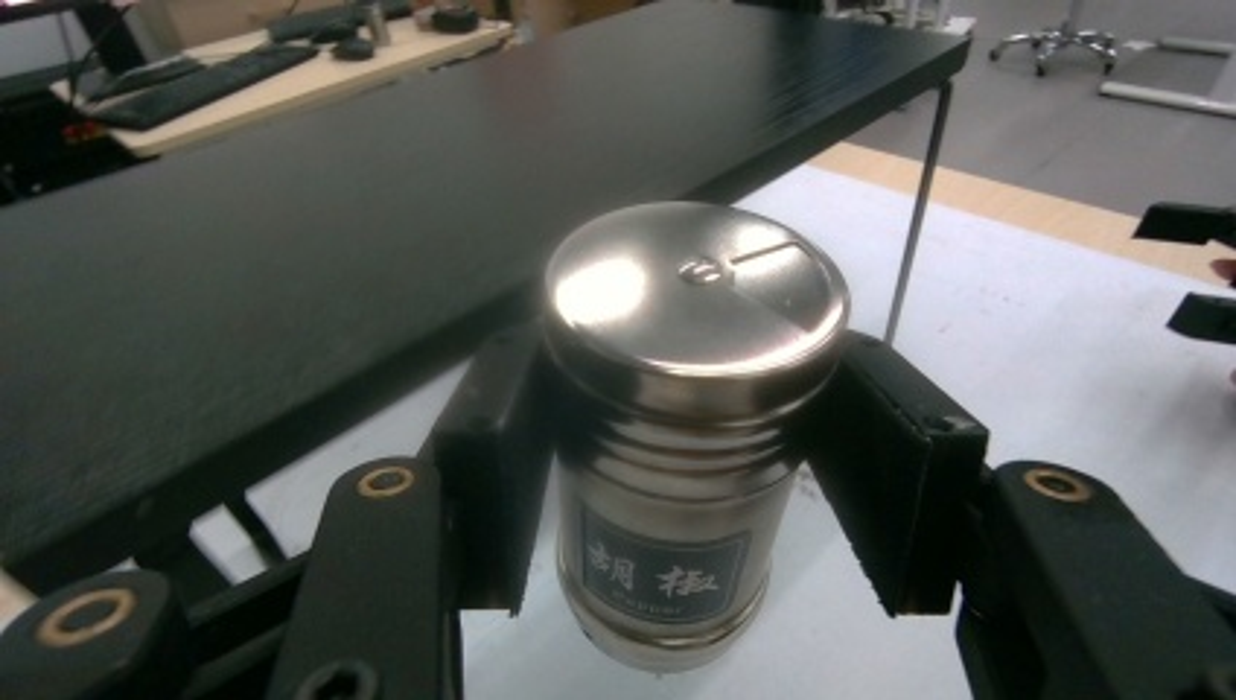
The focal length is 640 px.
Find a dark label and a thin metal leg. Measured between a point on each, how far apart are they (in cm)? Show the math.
Dark label: pixel (666, 581), depth ≈ 8.8 cm
Thin metal leg: pixel (945, 88), depth ≈ 31.7 cm
Gap in the image plane ≈ 22.8 cm
Depth gap = 31.7 − 8.8 = 22.9 cm
Straight-line distance = √(gap in the image plane² + depth gap²) = √(22.8² + 22.9²) = 32.3 cm
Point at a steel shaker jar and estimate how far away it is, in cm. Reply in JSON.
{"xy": [698, 301], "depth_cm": 7.6}
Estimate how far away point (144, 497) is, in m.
0.128
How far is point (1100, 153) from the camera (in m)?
2.054
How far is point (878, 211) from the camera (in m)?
0.613
